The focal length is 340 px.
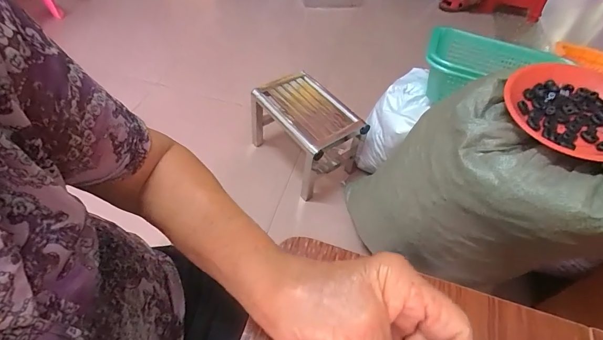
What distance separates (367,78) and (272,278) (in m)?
1.96

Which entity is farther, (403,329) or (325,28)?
(325,28)

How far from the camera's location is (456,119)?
51.7 cm

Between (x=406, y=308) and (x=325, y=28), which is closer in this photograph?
(x=406, y=308)

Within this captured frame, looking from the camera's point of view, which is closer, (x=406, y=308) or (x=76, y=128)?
(x=406, y=308)

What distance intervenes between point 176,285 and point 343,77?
6.197 feet

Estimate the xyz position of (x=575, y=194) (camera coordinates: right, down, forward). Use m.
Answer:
(0.341, 0.030, 0.423)

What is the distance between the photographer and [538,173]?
44.7cm

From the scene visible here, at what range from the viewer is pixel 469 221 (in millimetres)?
506

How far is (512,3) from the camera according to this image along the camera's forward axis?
1501 millimetres

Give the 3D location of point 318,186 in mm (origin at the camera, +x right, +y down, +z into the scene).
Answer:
(52, 48, 1025)

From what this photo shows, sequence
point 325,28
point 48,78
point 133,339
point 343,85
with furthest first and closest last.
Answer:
point 343,85
point 325,28
point 133,339
point 48,78

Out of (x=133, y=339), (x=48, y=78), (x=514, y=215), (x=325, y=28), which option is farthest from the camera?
(x=325, y=28)

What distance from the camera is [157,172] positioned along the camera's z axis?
0.965 feet

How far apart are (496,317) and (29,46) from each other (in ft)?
1.30

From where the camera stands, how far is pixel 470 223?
1.662ft

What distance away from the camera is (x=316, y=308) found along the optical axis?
0.577 feet

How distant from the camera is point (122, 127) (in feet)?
0.87

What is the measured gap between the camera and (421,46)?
5.554ft

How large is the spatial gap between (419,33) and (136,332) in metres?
1.73

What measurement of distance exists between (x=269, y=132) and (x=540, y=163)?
2.488ft

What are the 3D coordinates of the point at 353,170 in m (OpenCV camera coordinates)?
(0.162, 0.002, 1.064)

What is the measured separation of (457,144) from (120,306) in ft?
1.52
